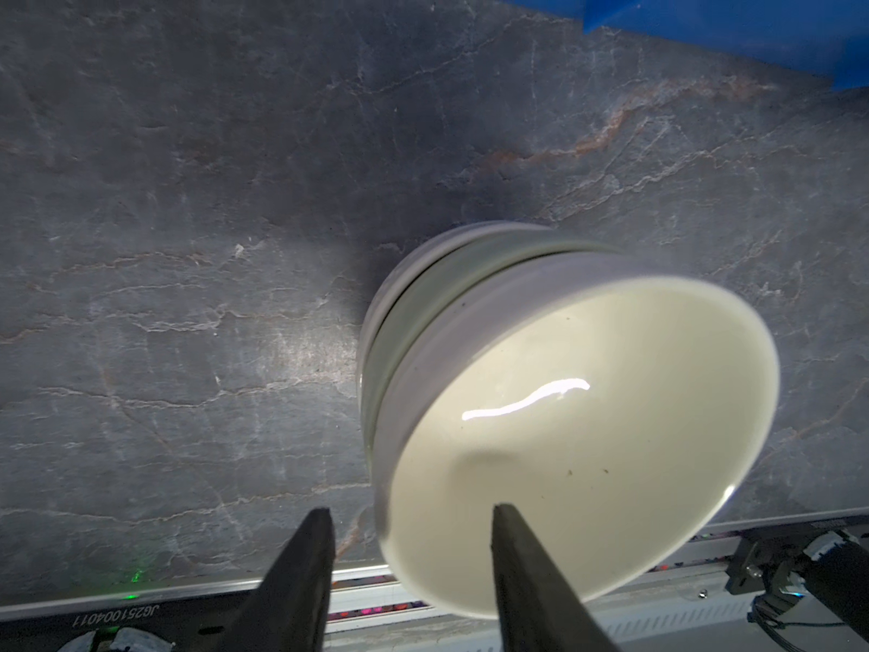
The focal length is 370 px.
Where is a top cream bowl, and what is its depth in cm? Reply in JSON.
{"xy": [581, 392], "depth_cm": 14.8}
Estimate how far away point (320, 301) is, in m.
0.187
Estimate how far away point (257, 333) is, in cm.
18.6
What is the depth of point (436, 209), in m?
0.183
